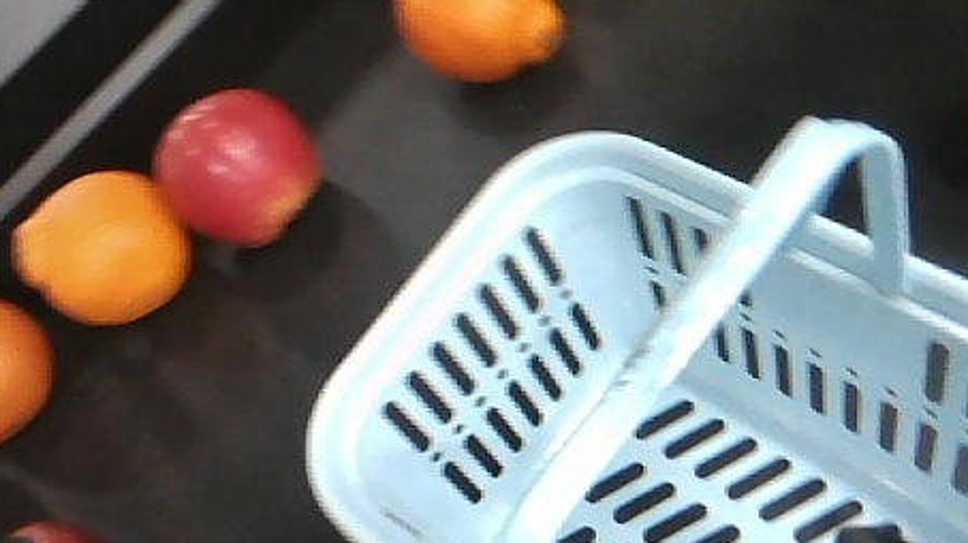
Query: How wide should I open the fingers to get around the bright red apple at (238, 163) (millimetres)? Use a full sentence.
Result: Measured across, the bright red apple at (238, 163) comes to 88mm.
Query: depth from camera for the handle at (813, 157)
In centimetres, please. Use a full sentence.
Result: The handle at (813, 157) sits 27.8cm from the camera.
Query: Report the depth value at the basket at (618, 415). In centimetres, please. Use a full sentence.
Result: In this image, the depth of the basket at (618, 415) is roughly 26.5cm.
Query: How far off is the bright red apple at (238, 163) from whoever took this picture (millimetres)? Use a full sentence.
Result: The bright red apple at (238, 163) lies at roughly 608mm from the camera.
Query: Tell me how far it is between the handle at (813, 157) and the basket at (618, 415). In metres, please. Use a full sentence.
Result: The distance separating the handle at (813, 157) and the basket at (618, 415) is roughly 0.086m.
